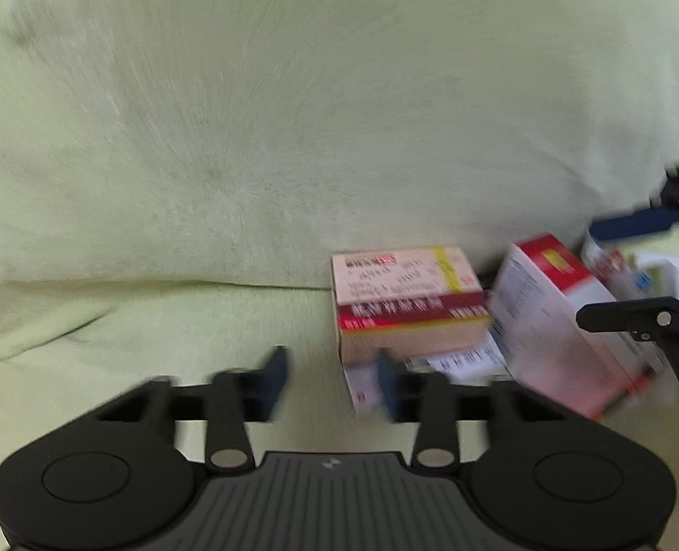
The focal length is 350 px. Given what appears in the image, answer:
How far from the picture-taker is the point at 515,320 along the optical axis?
0.250m

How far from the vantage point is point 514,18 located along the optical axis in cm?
15.0

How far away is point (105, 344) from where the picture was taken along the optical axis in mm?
303

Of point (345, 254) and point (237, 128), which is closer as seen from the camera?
point (237, 128)

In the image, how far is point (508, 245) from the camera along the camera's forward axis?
0.297 meters

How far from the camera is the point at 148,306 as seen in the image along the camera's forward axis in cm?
33.0

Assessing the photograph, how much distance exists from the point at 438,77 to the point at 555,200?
0.160 m

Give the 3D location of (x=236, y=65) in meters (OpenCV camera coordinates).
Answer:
(-0.057, -0.117, 0.165)

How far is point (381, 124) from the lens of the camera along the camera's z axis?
202mm

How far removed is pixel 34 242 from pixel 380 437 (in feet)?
1.066

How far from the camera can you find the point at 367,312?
0.223 metres

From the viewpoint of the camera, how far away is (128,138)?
0.186 m

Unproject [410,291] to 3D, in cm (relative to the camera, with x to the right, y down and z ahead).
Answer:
(4.8, 1.1, 23.4)

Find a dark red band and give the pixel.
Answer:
[410, 303]

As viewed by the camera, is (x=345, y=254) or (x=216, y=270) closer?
(x=345, y=254)

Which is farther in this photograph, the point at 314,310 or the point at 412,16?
the point at 314,310

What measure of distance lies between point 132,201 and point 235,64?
123 millimetres

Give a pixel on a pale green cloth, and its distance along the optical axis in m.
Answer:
[238,131], 0.196 m

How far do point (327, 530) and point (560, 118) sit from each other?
0.273 m
